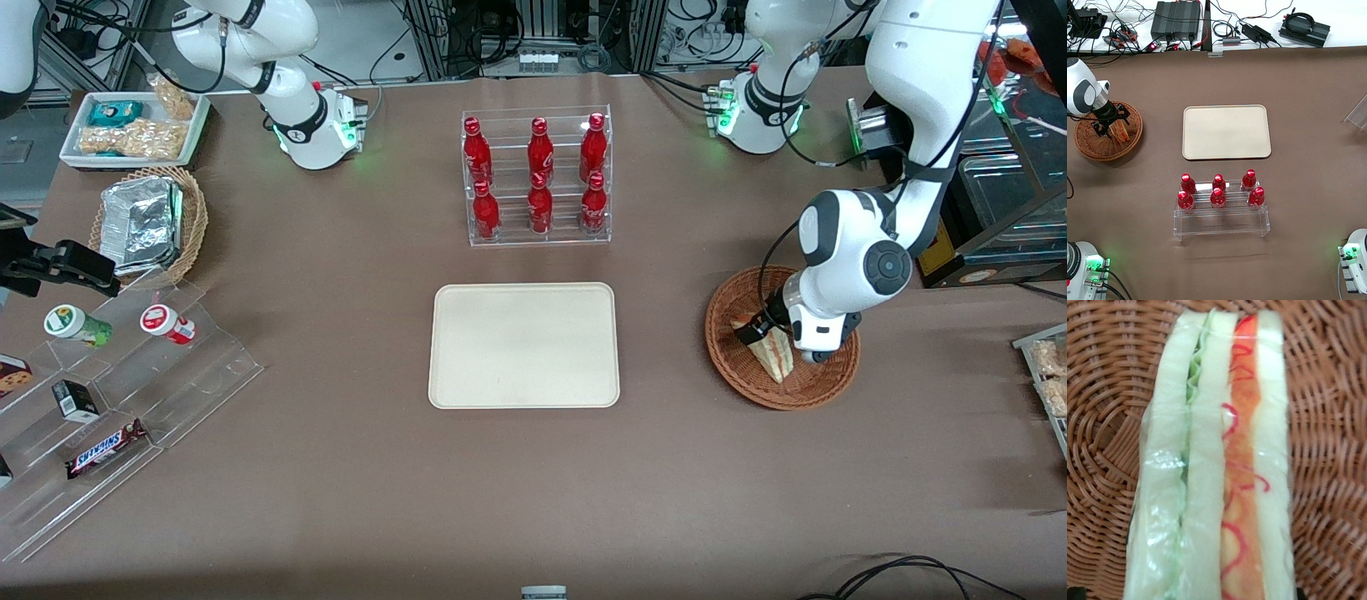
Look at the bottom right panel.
(1) How far should you strafe to line up with the sandwich at x=1212, y=507? Tell me briefly.
Solution: Roughly 1.1 centimetres to the right for the sandwich at x=1212, y=507.
(2) Before grasping, in my camera's picture, do I need to go up or down to point straight at the sandwich at x=1212, y=507? Tell me briefly.
Solution: Up, in its own frame.
